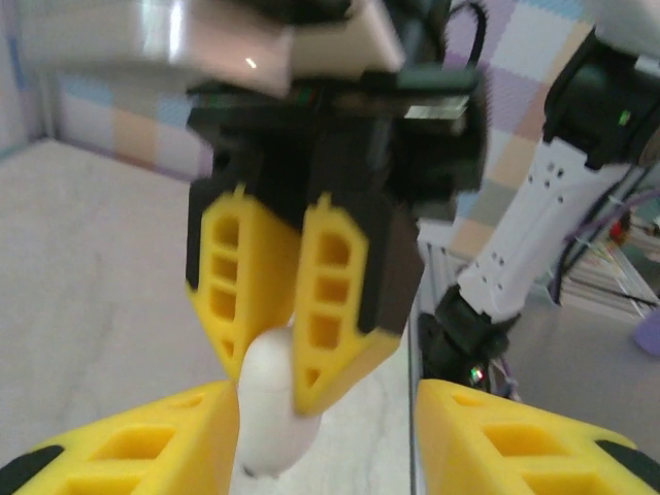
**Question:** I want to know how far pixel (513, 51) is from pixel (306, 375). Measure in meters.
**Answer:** 0.665 meters

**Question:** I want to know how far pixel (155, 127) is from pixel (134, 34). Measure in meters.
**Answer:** 0.789 meters

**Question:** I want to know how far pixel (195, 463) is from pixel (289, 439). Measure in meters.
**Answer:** 0.061 meters

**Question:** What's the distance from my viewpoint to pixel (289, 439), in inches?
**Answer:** Depth: 4.7 inches.

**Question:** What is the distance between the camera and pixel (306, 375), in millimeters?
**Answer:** Approximately 120 millimeters.

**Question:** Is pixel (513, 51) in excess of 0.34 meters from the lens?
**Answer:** yes

